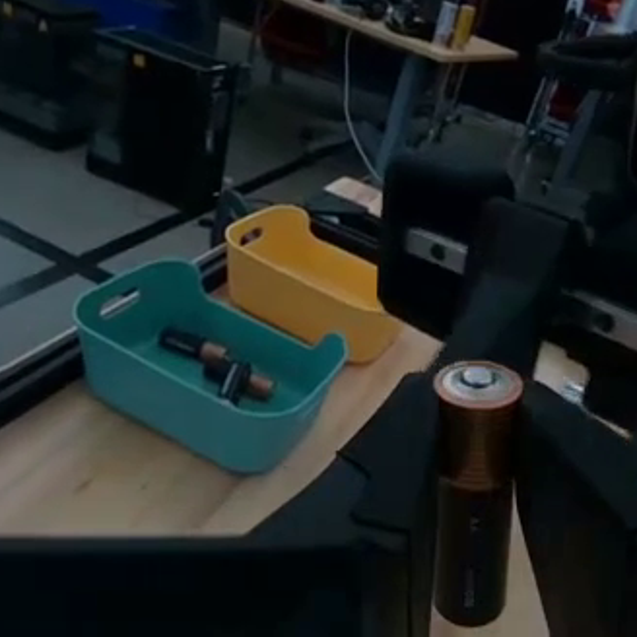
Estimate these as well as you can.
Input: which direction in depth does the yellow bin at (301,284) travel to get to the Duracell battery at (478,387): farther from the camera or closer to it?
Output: closer
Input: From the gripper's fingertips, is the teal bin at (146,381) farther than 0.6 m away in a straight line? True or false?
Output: false
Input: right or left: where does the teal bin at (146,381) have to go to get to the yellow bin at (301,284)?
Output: right
